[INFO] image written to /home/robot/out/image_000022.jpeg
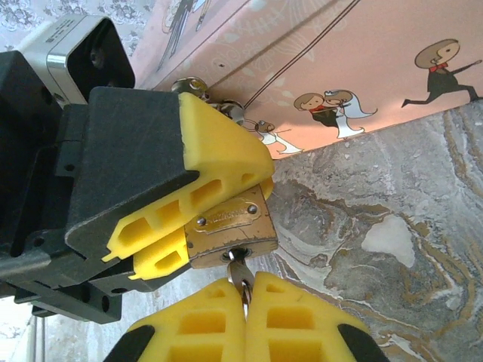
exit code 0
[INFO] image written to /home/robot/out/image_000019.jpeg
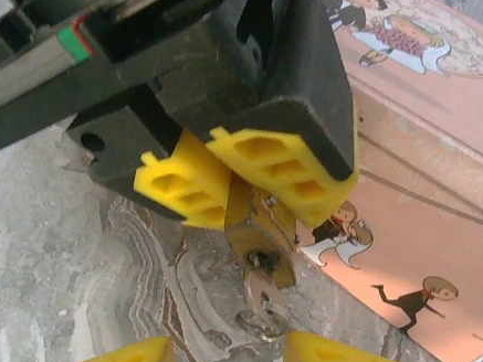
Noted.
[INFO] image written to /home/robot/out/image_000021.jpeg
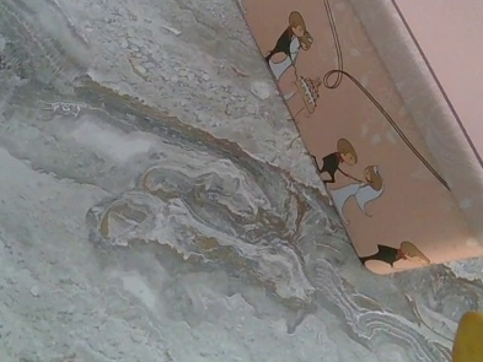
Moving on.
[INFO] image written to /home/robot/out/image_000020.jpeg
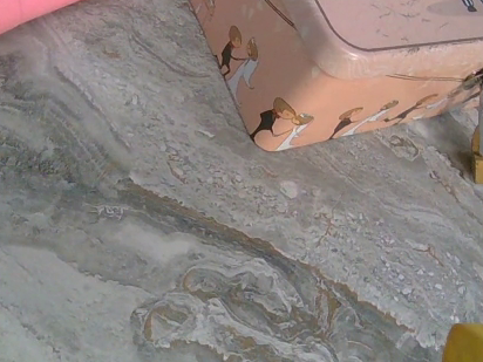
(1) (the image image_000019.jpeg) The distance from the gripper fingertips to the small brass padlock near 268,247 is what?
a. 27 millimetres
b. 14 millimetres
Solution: a. 27 millimetres
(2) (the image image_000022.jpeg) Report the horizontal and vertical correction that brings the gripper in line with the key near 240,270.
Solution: Left 2 millimetres and up 10 millimetres.
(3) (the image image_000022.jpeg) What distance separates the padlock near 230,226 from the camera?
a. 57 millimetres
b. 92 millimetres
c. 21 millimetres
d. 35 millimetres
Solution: b. 92 millimetres
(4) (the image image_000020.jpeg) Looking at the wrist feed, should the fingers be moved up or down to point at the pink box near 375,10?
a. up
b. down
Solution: a. up
